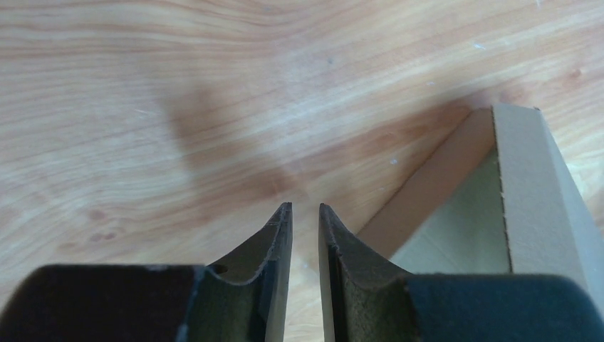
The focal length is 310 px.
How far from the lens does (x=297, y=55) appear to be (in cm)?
13.5

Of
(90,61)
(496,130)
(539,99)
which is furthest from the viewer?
(539,99)

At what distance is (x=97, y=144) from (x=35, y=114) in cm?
2.2

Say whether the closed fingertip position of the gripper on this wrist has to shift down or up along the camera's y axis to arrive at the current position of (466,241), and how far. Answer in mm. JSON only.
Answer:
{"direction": "down", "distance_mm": 27}

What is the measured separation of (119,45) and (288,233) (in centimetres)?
9.6

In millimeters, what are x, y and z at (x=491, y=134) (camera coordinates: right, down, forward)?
(92, -20, 153)

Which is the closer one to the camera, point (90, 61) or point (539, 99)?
point (90, 61)

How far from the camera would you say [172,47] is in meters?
0.120

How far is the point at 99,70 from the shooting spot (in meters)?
0.115

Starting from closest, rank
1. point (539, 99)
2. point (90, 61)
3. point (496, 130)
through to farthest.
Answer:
point (90, 61) < point (496, 130) < point (539, 99)

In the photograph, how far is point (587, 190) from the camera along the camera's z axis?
23.4cm

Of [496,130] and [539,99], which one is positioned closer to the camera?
[496,130]

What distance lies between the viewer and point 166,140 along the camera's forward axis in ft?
0.428

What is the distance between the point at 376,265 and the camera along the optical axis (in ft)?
0.259

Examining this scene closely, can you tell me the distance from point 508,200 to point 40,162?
0.177 metres

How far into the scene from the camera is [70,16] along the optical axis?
0.107 meters

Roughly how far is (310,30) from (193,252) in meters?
0.118

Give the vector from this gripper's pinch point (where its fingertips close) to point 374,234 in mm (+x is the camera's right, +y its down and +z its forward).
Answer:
(38, 15, 19)

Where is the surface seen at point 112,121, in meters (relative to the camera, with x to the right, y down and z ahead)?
(-0.078, -0.021, 0.122)

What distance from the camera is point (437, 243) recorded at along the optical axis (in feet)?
0.650

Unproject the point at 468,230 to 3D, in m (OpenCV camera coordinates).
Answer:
(0.105, 0.037, 0.201)

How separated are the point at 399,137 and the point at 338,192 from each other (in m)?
0.044

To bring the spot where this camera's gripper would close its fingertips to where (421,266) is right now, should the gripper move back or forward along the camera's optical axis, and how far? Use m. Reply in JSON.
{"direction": "forward", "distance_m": 0.050}

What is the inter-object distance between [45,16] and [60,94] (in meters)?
0.026

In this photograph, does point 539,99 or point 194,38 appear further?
point 539,99

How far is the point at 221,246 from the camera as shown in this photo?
0.507 ft

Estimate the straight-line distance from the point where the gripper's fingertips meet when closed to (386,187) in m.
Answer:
0.053
